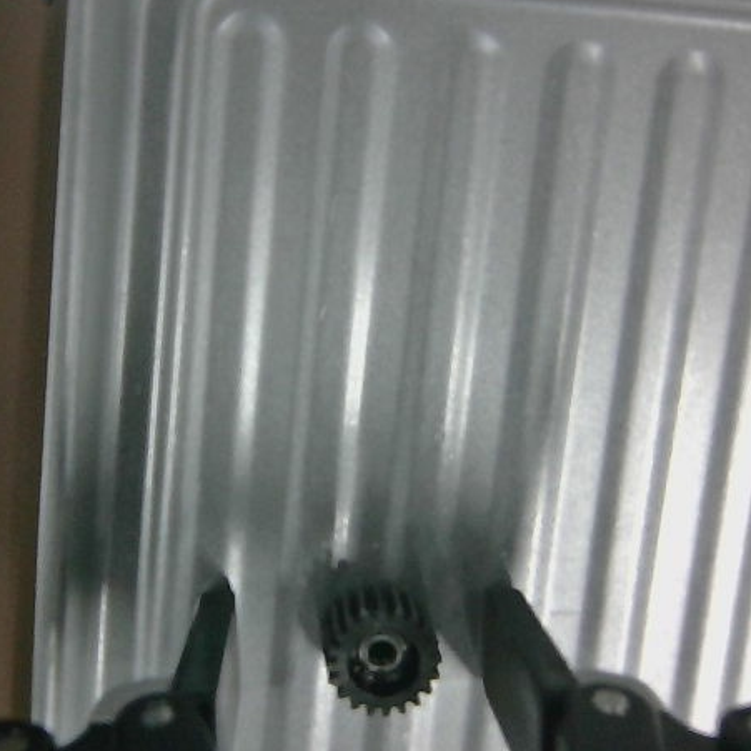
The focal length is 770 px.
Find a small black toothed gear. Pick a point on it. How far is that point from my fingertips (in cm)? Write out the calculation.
Where the fingertips would meet: pixel (360, 633), depth ≈ 16.0 cm
Small black toothed gear: pixel (378, 638), depth ≈ 14.4 cm
Forward = object depth - fingertip depth = 14.4 - 16.0 = -1.6 cm
Right of the fingertips ≈ 0.2 cm
Down from the fingertips ≈ -0.5 cm
Distance = √(forward² + right² + down²) = √((-1.6)² + 0.2² + (-0.5)²) = 1.7 cm
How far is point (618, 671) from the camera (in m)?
0.154
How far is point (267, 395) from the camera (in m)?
0.149
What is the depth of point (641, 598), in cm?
15.2
